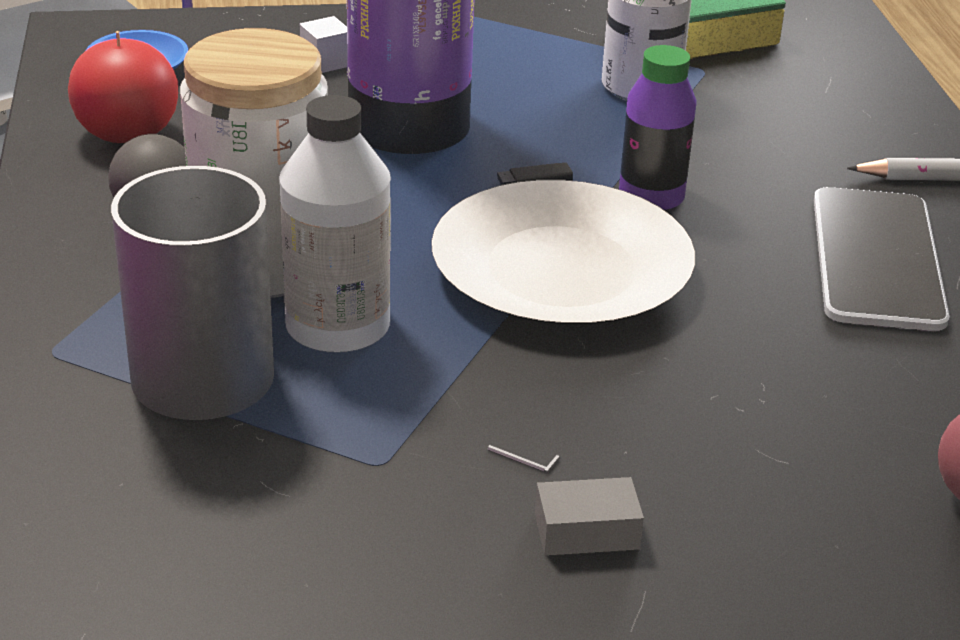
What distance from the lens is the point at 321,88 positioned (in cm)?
95.0

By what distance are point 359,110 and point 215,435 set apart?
19.4cm

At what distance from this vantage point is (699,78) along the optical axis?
1.260 m

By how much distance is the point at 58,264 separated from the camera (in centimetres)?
102.0

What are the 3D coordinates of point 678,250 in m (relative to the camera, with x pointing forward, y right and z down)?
(1.028, 0.125, -0.044)

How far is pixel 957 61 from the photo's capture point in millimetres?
2970

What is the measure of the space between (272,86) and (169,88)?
9.21 inches

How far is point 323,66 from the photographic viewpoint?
1246mm

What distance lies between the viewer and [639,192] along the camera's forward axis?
3.589ft

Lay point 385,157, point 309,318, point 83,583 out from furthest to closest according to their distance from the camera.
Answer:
point 385,157 → point 309,318 → point 83,583

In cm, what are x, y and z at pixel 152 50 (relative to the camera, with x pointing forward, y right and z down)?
(112.7, -22.6, -18.6)

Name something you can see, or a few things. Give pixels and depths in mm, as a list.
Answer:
- hex key (525, 461): 876 mm
- phone (878, 260): 1041 mm

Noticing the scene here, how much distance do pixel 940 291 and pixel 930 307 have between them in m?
0.021

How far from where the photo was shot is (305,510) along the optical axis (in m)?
0.841

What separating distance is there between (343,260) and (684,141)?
10.89 inches

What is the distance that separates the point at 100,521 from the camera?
82.9cm

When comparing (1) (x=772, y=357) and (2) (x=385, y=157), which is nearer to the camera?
(1) (x=772, y=357)

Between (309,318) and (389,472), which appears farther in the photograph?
(309,318)
